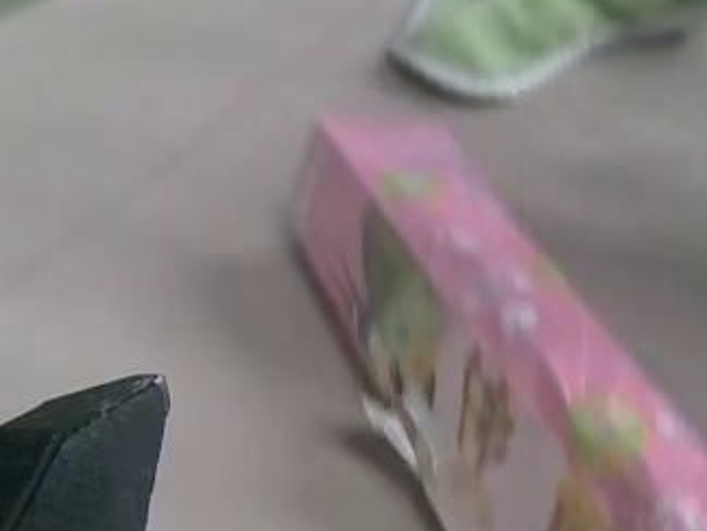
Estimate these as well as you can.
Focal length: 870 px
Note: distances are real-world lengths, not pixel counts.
Measured point to point, pixel (73, 529) and pixel (14, 311) are 272 mm apart.
Measured point to point, pixel (334, 245) and pixel (31, 418) are 242 mm apart.
Measured point to point, pixel (409, 46) and pixel (612, 1) are 125 mm apart.
Relative to the camera, pixel (73, 529) sits at a depth of 72 mm.
The distance from the camera to pixel (334, 245) is 321 mm.
Measured from the camera, pixel (409, 46) is 482 mm away.
From the lens, pixel (40, 311) is about 324 mm away.
From where the picture was taken, pixel (14, 311) is about 324 mm away.
